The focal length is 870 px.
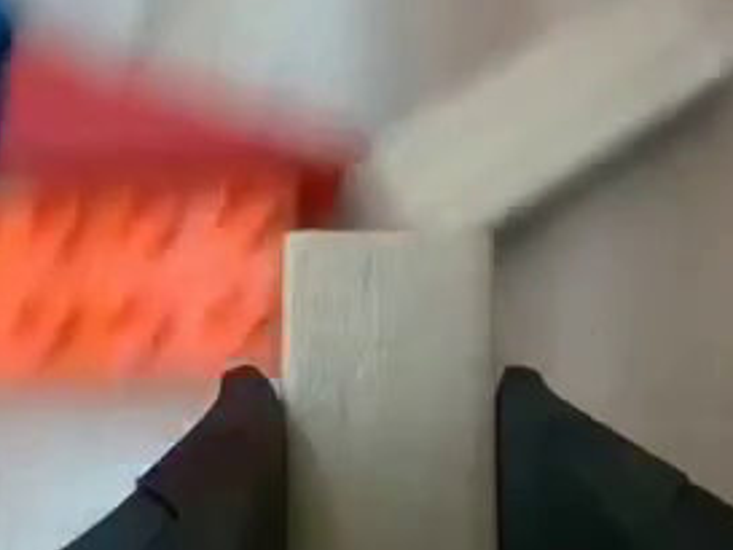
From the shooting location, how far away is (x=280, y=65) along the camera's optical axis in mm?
179

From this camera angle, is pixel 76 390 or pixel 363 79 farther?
pixel 363 79

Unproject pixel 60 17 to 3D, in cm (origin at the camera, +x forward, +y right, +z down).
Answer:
(18.3, -6.6, -5.6)

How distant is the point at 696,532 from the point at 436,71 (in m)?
0.127

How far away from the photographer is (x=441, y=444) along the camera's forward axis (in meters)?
0.097

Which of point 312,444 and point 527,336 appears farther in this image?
point 527,336

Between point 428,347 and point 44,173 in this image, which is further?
point 44,173

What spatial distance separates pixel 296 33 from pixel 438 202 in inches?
2.16

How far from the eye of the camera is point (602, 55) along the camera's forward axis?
163 mm

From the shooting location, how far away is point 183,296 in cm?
13.8

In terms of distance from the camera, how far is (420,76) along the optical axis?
0.178 metres

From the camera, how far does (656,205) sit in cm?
16.9

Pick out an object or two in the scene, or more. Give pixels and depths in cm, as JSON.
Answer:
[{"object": "tan block", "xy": [387, 325], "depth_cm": 9.9}]

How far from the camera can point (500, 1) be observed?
7.24 inches

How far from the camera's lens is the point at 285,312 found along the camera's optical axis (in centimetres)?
9.9

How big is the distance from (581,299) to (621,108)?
3.5 cm

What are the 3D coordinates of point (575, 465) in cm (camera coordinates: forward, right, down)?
(7.9, 1.8, 1.7)

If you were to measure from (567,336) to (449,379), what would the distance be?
0.068 meters
